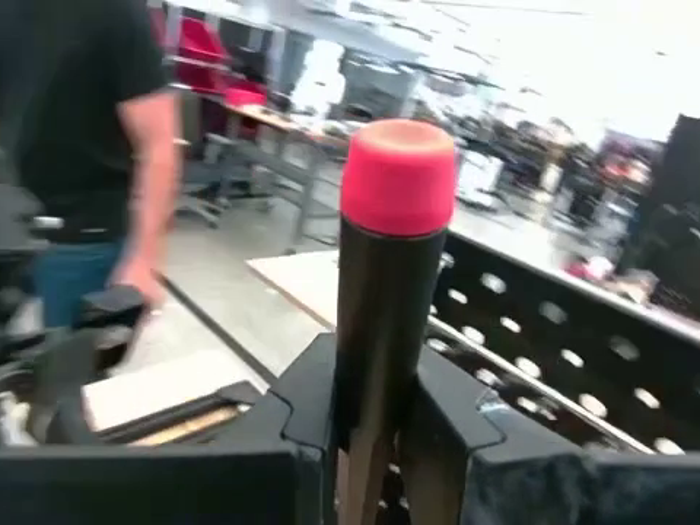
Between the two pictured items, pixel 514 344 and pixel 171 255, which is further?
pixel 171 255

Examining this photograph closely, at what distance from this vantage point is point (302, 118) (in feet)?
10.756

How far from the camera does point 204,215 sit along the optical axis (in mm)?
3688

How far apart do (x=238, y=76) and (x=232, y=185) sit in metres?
0.924

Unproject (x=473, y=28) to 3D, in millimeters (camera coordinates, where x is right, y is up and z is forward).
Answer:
(1157, 2221, 4552)

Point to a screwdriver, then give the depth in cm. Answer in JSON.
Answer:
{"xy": [390, 277], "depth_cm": 6.3}

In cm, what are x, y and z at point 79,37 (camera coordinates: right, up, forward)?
(-47.7, 39.7, 79.0)

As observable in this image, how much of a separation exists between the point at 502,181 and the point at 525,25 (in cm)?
141.1

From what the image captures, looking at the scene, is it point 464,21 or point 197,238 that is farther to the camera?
point 464,21

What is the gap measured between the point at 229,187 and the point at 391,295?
4.081m

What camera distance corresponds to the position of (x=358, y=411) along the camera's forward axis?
0.081 meters

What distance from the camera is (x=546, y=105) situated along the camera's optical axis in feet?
14.158

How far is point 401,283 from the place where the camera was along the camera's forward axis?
0.064 metres

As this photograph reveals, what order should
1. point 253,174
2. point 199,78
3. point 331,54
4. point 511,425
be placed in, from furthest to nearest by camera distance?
point 253,174 → point 199,78 → point 331,54 → point 511,425

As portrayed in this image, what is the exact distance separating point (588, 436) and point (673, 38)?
4645 mm

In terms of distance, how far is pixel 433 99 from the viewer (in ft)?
15.420

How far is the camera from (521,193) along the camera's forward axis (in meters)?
4.363

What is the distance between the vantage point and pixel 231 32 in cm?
398.6
